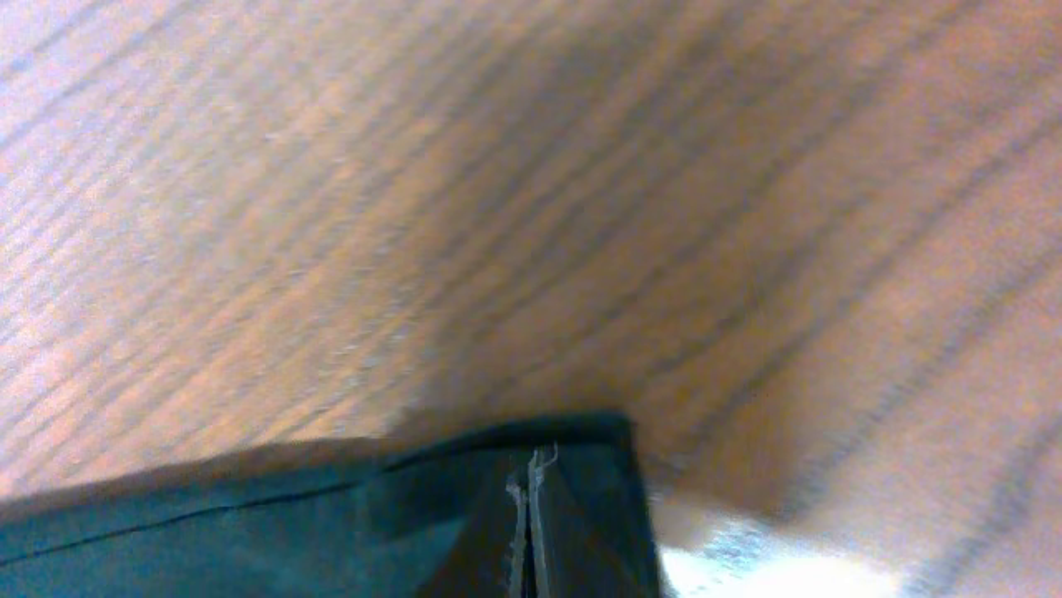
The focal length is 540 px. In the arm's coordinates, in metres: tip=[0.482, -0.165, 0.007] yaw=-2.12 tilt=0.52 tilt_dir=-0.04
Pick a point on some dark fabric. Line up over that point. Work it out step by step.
Dark fabric: at (344, 530)
Spot straight below the gripper: (544, 470)
Offset right in the picture ≈ -0.045 m
Offset up in the picture ≈ -0.017 m
Picture right, in the arm's axes = (cos(yaw), sin(yaw)) = (cos(-2.12), sin(-2.12)) = (-0.522, -0.853)
Picture up, in the arm's axes = (-sin(yaw), cos(yaw)) = (0.853, -0.522)
Move = offset right × picture right + offset up × picture up = -0.045 × (-0.522, -0.853) + (-0.017) × (0.853, -0.522) = (0.009, 0.047) m
New position = tip + move = (0.482, -0.165) + (0.009, 0.047) = (0.491, -0.118) m
Distance to move = √(0.009² + 0.047²) = 0.048 m
Lined up before moving (within 0.02 m)? 0.048 ≥ 0.02, so no
